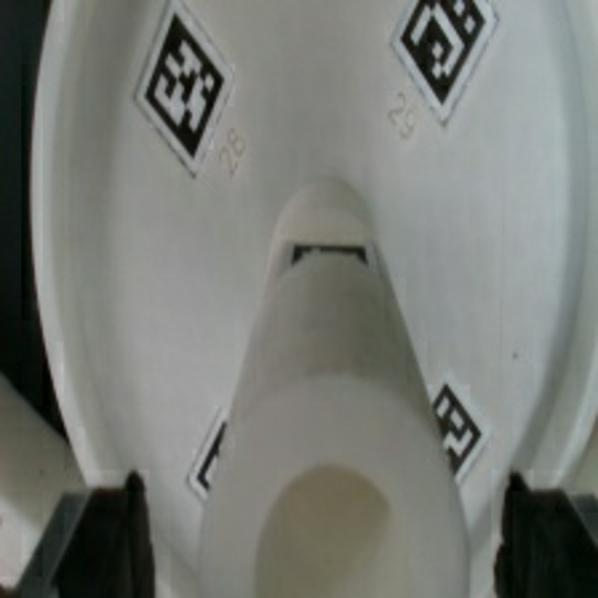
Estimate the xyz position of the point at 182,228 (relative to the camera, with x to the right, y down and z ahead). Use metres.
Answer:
(-0.044, -0.014, 0.155)

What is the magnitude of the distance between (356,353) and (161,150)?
105 mm

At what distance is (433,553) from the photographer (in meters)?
0.07

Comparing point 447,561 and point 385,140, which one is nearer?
point 447,561

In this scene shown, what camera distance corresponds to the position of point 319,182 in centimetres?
15.1

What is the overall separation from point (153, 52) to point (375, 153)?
79mm

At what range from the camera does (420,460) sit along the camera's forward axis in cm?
6.8

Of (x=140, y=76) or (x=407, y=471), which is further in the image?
(x=140, y=76)

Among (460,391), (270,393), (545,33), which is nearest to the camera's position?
(270,393)

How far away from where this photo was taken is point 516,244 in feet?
0.50

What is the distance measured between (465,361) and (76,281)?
14.8cm

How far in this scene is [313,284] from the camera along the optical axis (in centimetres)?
9.1

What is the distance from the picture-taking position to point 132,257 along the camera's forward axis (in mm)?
158

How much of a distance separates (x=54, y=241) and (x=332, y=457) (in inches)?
4.78

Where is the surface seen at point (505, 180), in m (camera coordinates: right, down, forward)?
(0.072, -0.023, 0.149)

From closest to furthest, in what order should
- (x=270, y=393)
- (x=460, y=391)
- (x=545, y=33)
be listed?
(x=270, y=393) → (x=545, y=33) → (x=460, y=391)

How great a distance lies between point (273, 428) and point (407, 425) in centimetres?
2.1

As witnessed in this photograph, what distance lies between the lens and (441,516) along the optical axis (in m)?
0.07

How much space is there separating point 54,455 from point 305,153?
123 mm

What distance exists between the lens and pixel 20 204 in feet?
0.52

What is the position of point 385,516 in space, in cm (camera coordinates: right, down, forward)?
(1.5, 2.3, 7.7)

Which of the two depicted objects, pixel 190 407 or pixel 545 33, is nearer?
pixel 545 33

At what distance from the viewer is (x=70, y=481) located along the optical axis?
17.2cm
